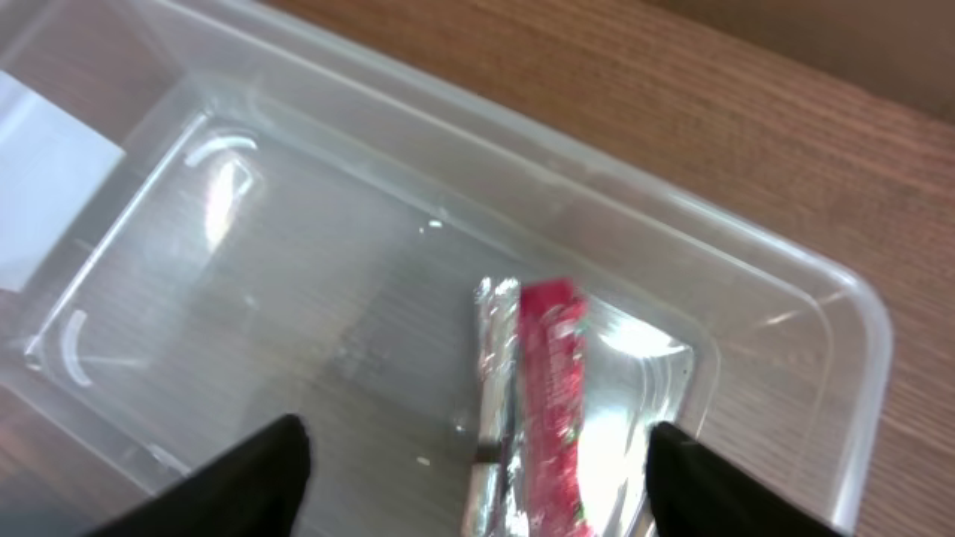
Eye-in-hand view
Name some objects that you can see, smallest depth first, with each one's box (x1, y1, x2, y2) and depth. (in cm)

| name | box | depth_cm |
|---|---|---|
| red snack packet | [519, 279, 595, 537] | 19.5 |
| clear plastic container | [0, 0, 891, 536] | 25.7 |

